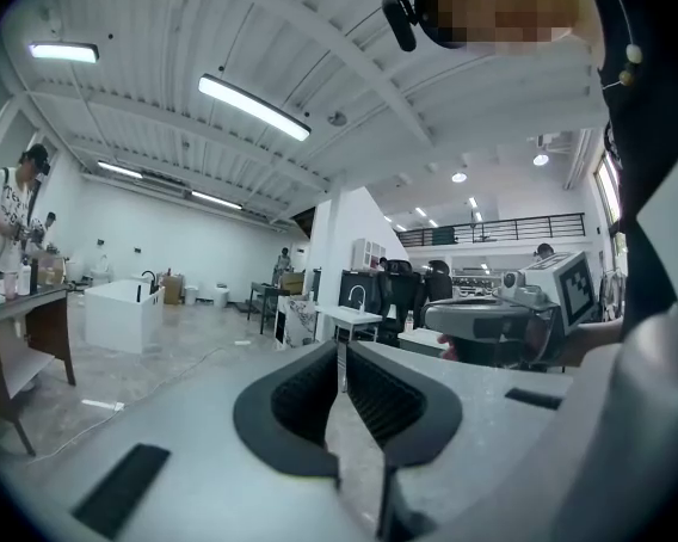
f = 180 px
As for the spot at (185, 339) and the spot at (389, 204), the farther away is the spot at (389, 204).
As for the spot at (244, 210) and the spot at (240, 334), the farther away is the spot at (244, 210).
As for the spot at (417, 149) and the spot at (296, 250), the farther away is the spot at (296, 250).
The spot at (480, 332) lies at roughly 0.13 m from the camera.
